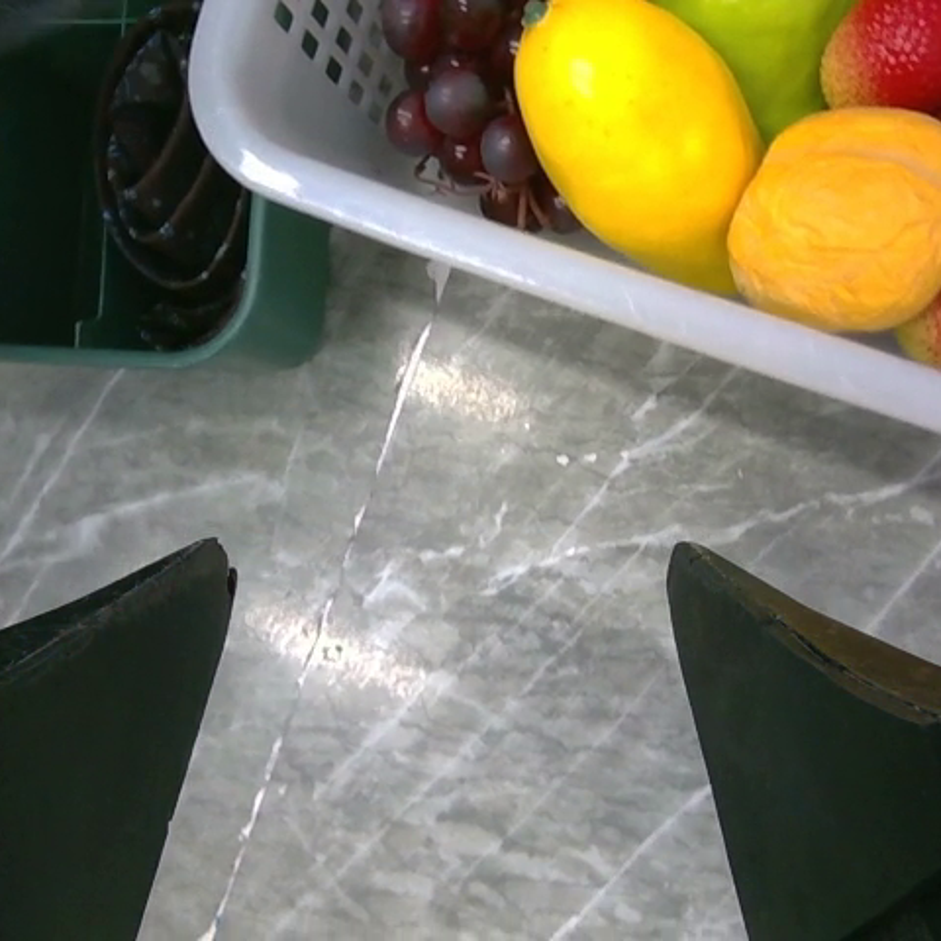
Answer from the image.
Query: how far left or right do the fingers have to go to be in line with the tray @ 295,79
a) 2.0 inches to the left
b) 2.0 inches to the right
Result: a) 2.0 inches to the left
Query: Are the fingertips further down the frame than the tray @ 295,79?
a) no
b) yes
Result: b) yes
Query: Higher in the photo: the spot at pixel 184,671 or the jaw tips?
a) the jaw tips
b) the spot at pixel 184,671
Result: a) the jaw tips
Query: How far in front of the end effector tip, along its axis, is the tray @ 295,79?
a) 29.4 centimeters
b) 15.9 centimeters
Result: b) 15.9 centimeters
